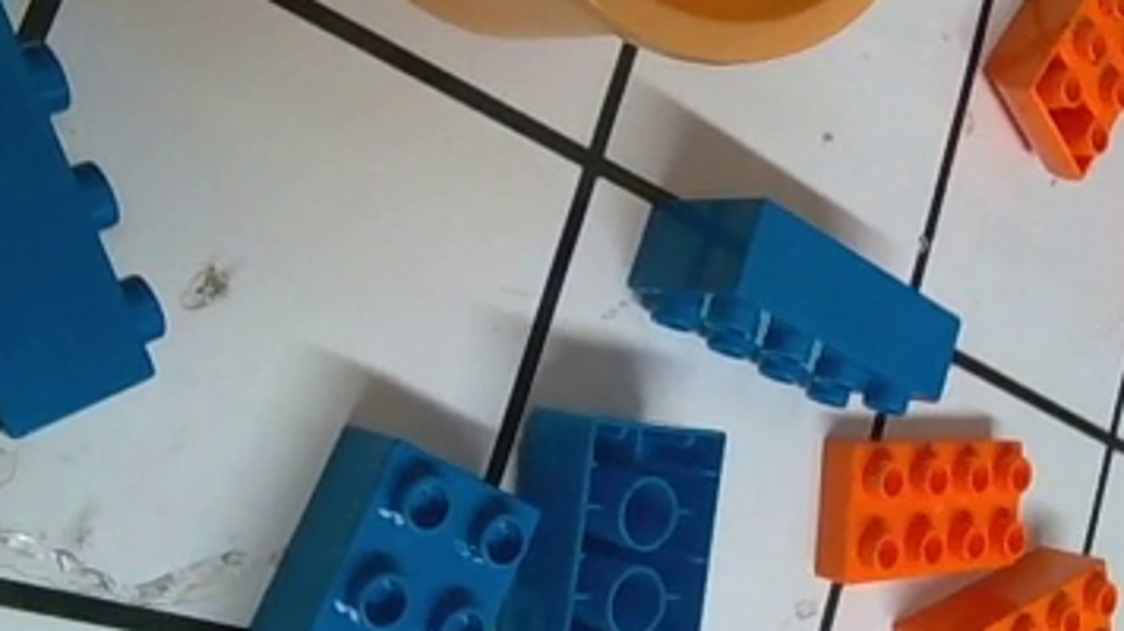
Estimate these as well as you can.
- If you kept only the pixel columns with index above width / 2, would the orange three-stud brick at (910, 506) still be visible?
Options: no | yes
- yes
- Would the orange three-stud brick at (910, 506) get closer to the centre if the camera's view shifted right?
Options: no | yes
- yes
